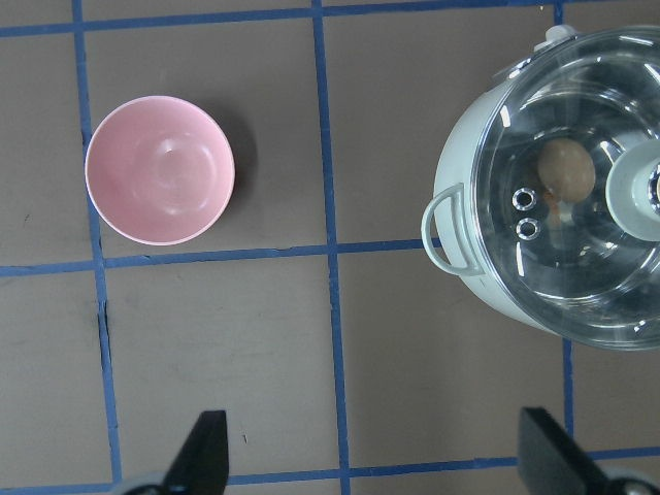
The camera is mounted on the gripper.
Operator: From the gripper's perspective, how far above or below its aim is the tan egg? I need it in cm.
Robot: up 9.8 cm
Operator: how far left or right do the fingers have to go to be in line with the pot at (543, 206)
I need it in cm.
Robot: right 17.7 cm
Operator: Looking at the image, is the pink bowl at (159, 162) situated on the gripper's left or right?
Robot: left
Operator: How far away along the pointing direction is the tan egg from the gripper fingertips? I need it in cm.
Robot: roughly 26.1 cm
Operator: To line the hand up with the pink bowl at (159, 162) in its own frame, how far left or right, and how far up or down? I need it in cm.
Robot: left 18.6 cm, up 11.0 cm
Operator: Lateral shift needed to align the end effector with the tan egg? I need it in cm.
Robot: right 19.0 cm
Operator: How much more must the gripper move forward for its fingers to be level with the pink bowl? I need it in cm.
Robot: roughly 32.8 cm
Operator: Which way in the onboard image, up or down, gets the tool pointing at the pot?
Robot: up
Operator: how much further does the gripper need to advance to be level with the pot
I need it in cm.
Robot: roughly 27.5 cm
